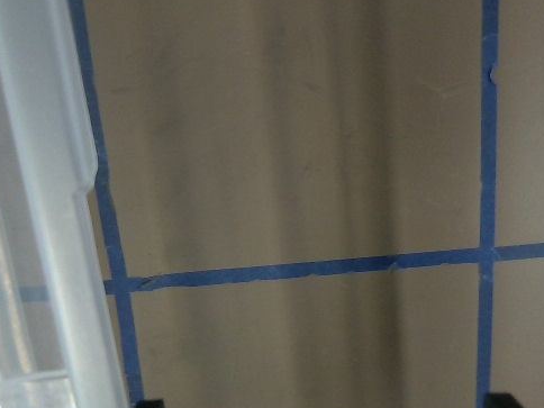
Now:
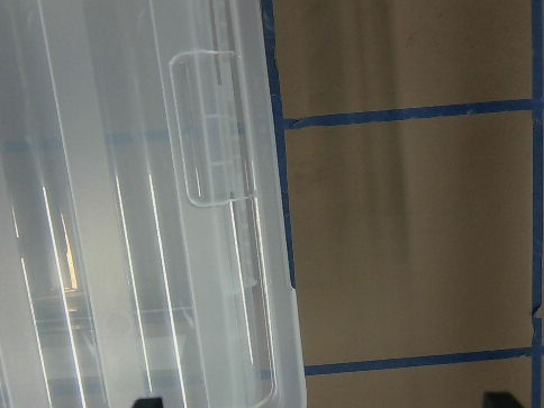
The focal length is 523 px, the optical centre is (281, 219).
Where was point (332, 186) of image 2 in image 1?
[201, 363]
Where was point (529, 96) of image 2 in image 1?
[476, 244]
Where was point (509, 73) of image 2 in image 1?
[448, 215]
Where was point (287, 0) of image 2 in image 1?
[122, 114]
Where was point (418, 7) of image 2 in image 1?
[318, 124]
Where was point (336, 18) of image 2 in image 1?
[198, 140]
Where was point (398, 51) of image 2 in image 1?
[290, 185]
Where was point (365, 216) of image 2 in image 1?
[250, 400]
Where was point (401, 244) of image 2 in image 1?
out of view
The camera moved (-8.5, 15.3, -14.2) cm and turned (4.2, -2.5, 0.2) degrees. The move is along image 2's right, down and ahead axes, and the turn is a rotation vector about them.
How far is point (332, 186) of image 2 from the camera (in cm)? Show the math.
Match in image 1: (201, 363)
Lens distortion: small
With the camera's turn undone = (201, 363) rotated by (-4.2, 2.5, -0.2) degrees = (223, 404)
Parallax in y = 404 - 186 = 218 px
Pixels from centre = 404 - 219 = 185 px
Depth = (focal length * move down - pixels from centre * move ahead) / parallax = (523 * 15.3 - 185 * (-14.2)) / 218 = (8001.9 - (-2627)) / 218 = 10628.9 / 218 = 48.8 cm
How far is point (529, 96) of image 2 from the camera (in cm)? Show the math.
Match in image 1: (476, 244)
Lens distortion: small
With the camera's turn undone = (476, 244) rotated by (-4.2, 2.5, -0.2) degrees = (504, 283)
Parallax in y = 283 - 96 = 187 px
Pixels from centre = 283 - 219 = 64 px
Depth = (focal length * move down - pixels from centre * move ahead) / parallax = (523 * 15.3 - 64 * (-14.2)) / 187 = (8001.9 - (-908.8)) / 187 = 8910.7 / 187 = 47.7 cm
